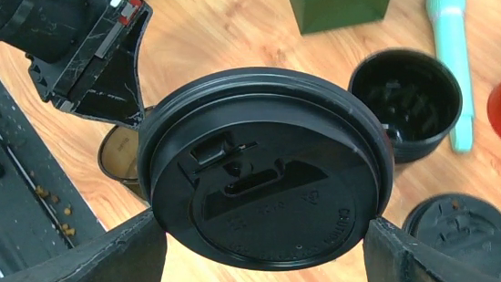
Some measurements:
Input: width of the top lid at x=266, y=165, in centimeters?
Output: Approx. 8.3 cm
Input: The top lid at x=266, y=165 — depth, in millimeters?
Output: Approx. 121 mm
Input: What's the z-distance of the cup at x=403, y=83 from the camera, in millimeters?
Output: Approx. 348 mm
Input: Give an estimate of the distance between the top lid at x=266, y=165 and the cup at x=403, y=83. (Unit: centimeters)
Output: Approx. 26.5 cm
